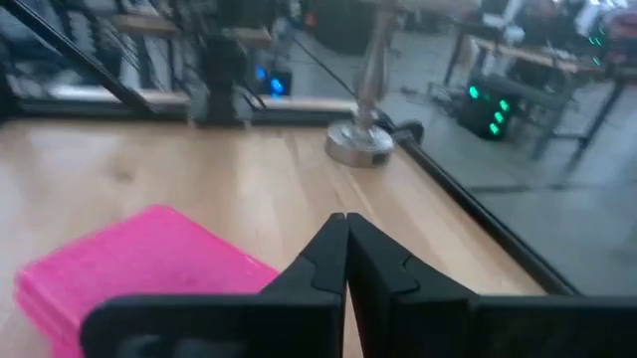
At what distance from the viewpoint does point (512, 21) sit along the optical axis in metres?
3.502

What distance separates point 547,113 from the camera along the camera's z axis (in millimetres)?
2960

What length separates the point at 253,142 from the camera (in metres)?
0.604

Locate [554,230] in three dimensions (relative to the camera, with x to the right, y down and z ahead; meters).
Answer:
(1.526, 0.348, 2.072)

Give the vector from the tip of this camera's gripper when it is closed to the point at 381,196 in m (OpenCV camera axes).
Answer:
(0.087, 0.012, 0.393)

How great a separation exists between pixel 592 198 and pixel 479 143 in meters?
1.009

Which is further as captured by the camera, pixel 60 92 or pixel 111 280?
pixel 60 92

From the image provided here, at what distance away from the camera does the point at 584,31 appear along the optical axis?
3016 mm

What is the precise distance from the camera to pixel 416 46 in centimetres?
484.5

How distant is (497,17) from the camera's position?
3.604 meters

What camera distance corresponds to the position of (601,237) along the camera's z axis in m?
2.064

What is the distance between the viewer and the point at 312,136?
0.663m

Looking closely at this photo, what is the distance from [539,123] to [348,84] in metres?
2.001

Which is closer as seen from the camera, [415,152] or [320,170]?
[320,170]

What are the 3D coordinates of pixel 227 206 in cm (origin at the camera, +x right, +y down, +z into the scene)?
(-12.2, 4.0, 43.2)

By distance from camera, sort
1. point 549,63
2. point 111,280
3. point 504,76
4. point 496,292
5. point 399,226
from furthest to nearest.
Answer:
point 504,76 → point 549,63 → point 399,226 → point 496,292 → point 111,280

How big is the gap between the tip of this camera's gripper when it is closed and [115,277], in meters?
0.212

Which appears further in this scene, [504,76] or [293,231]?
[504,76]

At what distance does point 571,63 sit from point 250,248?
11.560 ft

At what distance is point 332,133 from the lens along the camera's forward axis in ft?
1.998

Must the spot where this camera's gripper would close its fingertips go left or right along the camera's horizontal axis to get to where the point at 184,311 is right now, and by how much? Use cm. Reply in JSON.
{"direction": "left", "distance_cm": 2.5}

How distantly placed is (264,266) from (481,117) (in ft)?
11.444

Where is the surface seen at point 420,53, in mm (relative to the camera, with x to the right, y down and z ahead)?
(1488, -1810, 4721)

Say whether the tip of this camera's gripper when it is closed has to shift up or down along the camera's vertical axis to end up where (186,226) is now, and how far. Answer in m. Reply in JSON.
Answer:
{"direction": "down", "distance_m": 0.027}

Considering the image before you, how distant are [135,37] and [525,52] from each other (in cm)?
333.7

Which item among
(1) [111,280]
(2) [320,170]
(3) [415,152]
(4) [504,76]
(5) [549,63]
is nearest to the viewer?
(1) [111,280]

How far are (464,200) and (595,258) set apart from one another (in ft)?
6.610
